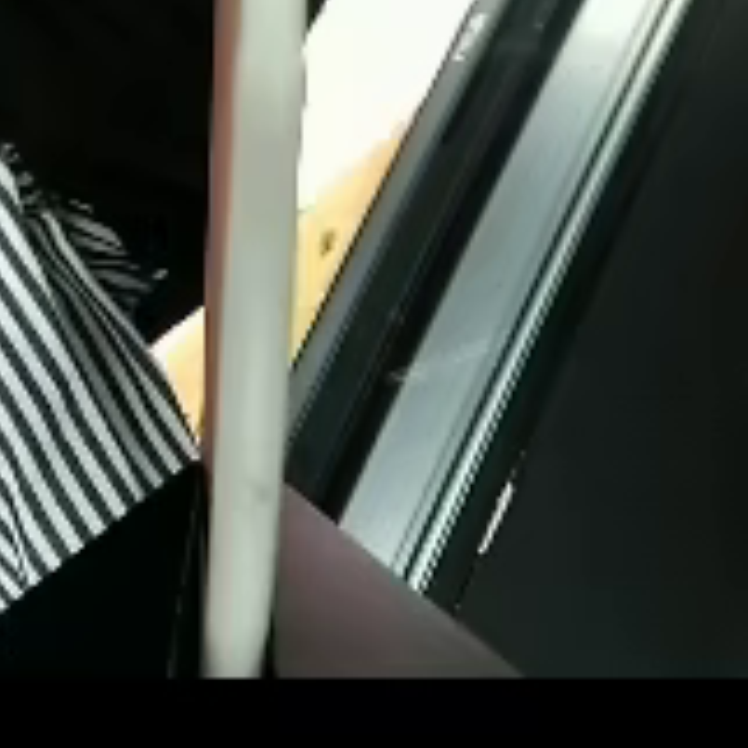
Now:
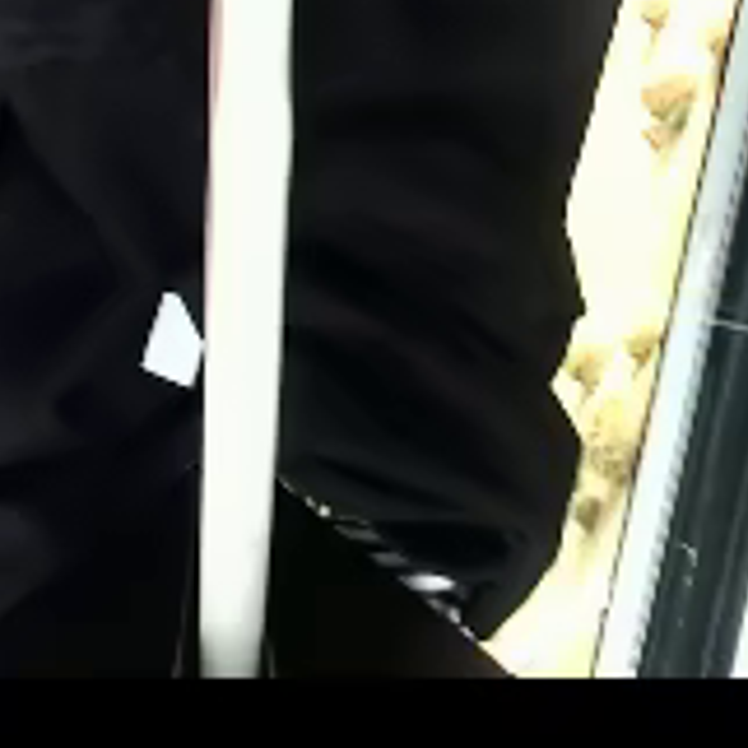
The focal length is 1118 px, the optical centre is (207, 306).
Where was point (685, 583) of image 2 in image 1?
[391, 289]
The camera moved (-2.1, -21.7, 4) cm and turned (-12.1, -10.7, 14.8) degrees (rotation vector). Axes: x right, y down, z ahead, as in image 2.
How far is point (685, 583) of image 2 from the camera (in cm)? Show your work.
In image 1: (391, 289)
Lens distortion: small
Corrected for the turn = (391, 289) rotated by (12.1, 10.7, -14.8) degrees = (579, -36)
Shift in y = -36 − 583 = -619 px
Pixels from centre = -36 − 306 = -342 px
Depth = (focal length × move down − pixels from centre × move ahead) / shift = (1118 × (-21.7) − (-342) × 4) / (-619) = (-24260.6 − (-1368)) / (-619) = -22892.6 / (-619) = 37.0 cm
